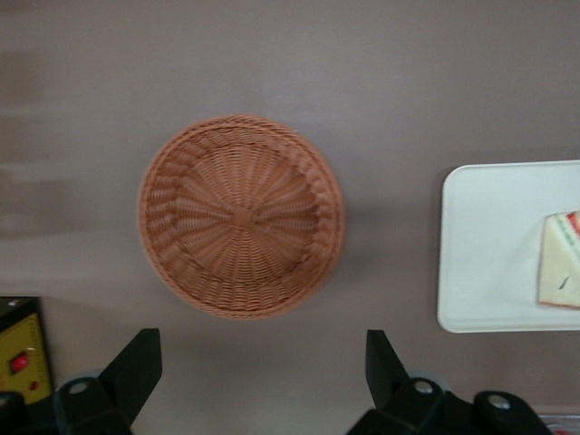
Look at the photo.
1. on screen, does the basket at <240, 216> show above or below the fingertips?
above
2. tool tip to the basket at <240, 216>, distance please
approximately 38.0 cm
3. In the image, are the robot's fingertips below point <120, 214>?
yes
